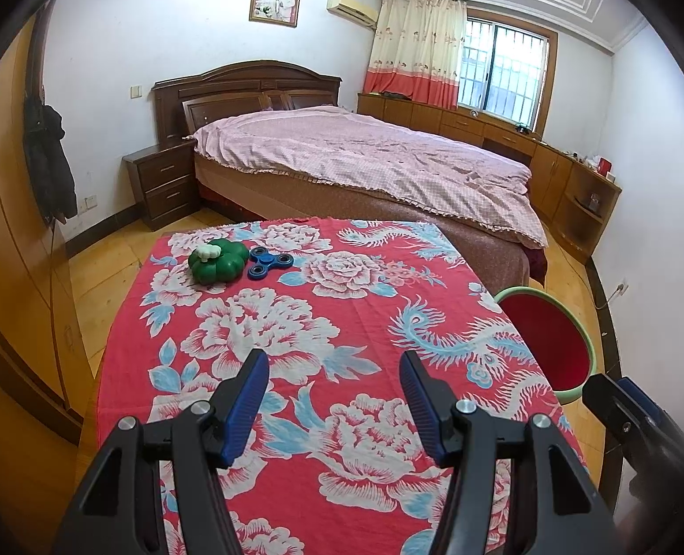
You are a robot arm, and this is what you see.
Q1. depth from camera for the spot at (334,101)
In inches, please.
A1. approximately 103.3 inches

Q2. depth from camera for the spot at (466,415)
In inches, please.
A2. approximately 2.8 inches

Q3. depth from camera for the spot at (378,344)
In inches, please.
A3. approximately 11.9 inches

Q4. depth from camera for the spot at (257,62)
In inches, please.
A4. approximately 66.5 inches

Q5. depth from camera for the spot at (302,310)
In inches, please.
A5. approximately 13.2 inches

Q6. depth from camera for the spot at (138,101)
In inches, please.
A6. approximately 45.1 inches

